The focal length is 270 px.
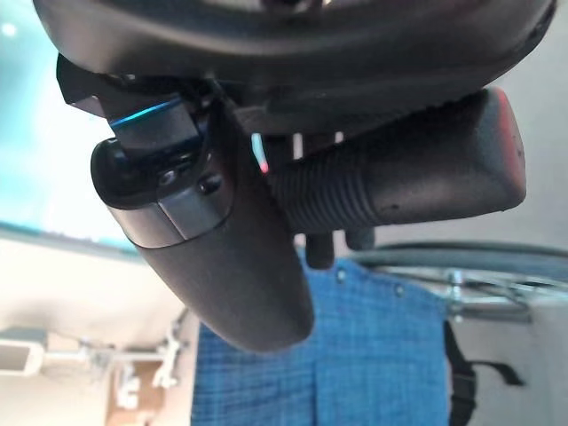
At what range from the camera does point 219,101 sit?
0.204 ft

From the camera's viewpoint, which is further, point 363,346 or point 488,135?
point 363,346

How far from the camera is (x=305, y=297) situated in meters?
0.091

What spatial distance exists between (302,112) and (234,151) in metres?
0.022

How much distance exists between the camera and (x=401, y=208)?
0.236 feet

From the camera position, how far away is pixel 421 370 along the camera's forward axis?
13.32 inches

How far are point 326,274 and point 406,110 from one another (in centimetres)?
23.0

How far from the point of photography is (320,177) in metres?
0.079

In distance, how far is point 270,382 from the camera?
0.203 meters

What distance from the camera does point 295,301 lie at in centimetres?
8.7

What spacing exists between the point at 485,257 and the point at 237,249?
388mm

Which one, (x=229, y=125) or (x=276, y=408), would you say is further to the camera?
(x=276, y=408)

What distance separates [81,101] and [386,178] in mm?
71

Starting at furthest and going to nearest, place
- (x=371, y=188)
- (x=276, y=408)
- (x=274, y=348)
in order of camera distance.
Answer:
(x=276, y=408), (x=274, y=348), (x=371, y=188)

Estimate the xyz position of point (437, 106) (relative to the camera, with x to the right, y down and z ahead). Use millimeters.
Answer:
(38, -28, 66)

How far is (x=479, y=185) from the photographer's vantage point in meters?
0.063

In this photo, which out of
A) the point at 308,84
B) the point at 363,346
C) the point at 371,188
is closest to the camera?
the point at 308,84

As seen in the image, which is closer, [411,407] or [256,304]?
[256,304]

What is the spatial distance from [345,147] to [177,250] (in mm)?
54

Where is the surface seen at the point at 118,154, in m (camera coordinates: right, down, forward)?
(-0.038, -0.015, 0.062)

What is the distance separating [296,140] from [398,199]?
0.066 metres

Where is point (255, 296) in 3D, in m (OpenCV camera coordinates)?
(-0.008, 0.022, 0.076)

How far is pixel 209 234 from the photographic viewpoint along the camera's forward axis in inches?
2.42
